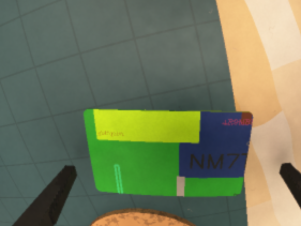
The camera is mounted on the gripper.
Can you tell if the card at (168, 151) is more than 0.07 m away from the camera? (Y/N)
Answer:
Y
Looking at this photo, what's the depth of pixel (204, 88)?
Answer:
Around 0.116 m
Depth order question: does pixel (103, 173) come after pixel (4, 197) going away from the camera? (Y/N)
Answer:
N
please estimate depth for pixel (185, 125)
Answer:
Around 0.124 m
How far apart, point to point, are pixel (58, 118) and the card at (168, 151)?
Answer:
Around 0.062 m
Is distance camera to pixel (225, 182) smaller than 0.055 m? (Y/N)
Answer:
N
